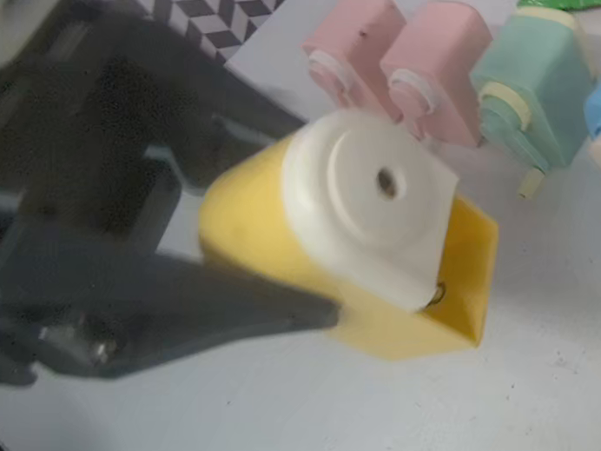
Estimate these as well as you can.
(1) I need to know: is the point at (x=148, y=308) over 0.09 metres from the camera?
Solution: Yes
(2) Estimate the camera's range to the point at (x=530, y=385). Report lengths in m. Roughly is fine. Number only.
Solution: 0.30
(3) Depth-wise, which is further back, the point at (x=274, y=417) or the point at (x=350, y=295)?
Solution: point at (x=274, y=417)
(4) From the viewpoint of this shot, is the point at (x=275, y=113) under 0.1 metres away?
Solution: No
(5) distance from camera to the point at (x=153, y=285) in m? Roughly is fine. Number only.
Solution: 0.19
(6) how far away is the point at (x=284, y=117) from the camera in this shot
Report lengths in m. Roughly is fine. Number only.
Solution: 0.22
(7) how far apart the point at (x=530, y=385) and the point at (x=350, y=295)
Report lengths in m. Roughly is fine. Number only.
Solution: 0.17
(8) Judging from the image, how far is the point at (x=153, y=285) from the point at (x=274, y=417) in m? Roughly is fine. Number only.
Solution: 0.23
